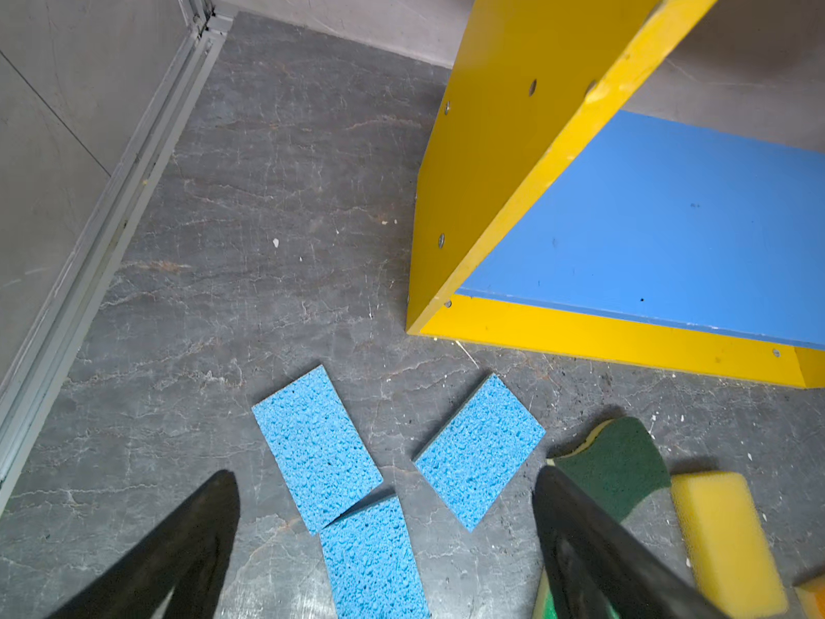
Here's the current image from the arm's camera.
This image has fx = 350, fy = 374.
1. whats the distance gripper tips -> the green-topped sponge at [617, 467]
In cm, please.
35.8 cm
2. so is the pitted light-blue sponge at [476, 454] left of the tool tip or what
Yes or no?
no
3. Depth estimate for the pitted light-blue sponge at [476, 454], please. In cm, please.
34.0 cm
